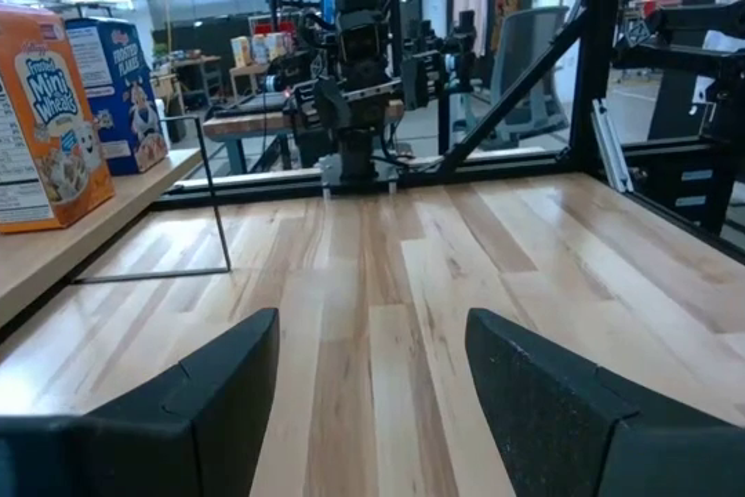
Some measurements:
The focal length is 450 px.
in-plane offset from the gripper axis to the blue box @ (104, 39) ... left: 194 millimeters; up: 93 millimeters
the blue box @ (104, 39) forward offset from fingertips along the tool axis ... 284 millimeters
